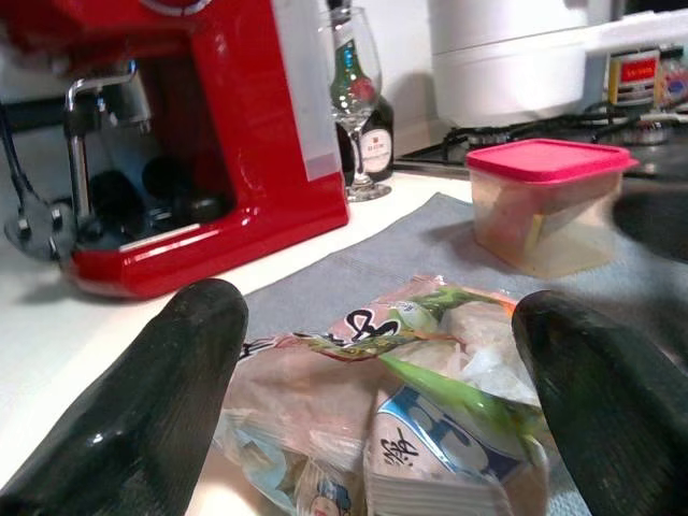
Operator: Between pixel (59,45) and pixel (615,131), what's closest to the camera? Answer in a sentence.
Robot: The nearer one is pixel (59,45).
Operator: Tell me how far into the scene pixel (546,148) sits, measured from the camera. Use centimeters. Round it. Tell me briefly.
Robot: Somewhere near 29 cm.
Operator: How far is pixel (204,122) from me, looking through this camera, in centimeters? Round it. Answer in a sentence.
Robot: Pixel (204,122) sits about 36 cm away.
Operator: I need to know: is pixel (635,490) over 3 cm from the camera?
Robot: yes
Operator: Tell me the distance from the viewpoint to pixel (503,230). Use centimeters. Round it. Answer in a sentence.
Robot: I'd say 28 cm.
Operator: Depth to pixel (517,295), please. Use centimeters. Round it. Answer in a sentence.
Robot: That's 24 cm.
